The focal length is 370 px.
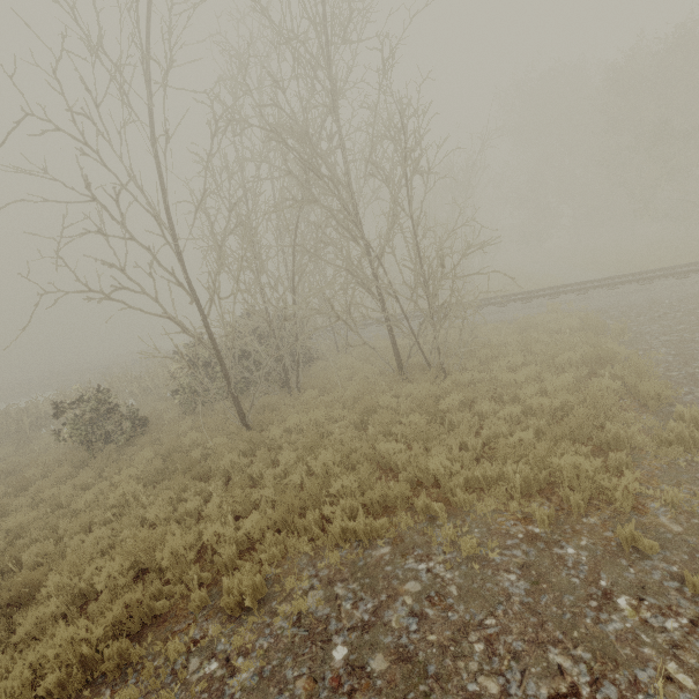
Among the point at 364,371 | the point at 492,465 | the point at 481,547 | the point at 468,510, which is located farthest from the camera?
the point at 364,371

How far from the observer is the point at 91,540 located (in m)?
6.90

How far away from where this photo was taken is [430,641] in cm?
390

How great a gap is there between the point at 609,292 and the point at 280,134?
1316 cm

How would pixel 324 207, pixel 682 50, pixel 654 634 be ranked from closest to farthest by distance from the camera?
pixel 654 634 → pixel 324 207 → pixel 682 50

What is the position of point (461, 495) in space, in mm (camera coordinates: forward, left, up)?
(5658, -1712, -2225)

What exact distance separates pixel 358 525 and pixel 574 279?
23.2 meters

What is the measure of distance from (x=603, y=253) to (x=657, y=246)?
4.57m

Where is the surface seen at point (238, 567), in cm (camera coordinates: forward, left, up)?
(568, 169, -333)

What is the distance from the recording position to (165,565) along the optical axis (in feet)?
17.8

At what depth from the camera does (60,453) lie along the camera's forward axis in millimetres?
12683

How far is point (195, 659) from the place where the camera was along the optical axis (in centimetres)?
440

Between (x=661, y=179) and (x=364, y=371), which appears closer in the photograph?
(x=364, y=371)

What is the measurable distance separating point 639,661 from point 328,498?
4.23 meters

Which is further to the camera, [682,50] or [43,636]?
[682,50]

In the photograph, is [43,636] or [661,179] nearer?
[43,636]

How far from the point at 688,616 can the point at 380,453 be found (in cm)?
510

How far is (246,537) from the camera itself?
6075mm

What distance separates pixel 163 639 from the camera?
4.79 meters

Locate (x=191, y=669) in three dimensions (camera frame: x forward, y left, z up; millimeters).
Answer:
(4291, 1821, -3683)

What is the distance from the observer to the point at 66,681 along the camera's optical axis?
4397mm

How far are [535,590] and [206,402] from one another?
12361 millimetres

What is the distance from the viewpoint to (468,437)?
7.24 meters
